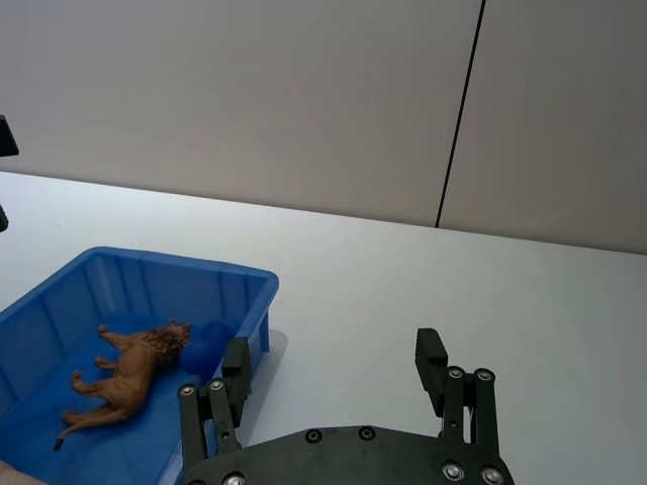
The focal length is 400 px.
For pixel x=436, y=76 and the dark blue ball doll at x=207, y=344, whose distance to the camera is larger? Probably pixel x=436, y=76.
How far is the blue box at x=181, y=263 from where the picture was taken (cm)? Depth: 34.5 cm.
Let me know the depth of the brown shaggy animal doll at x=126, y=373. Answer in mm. 297 mm, roughly.
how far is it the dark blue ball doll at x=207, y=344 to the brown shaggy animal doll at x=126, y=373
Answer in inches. It comes to 3.0 in.
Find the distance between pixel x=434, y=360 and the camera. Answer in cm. 15.6 cm from the camera.
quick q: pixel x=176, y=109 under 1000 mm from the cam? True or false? True
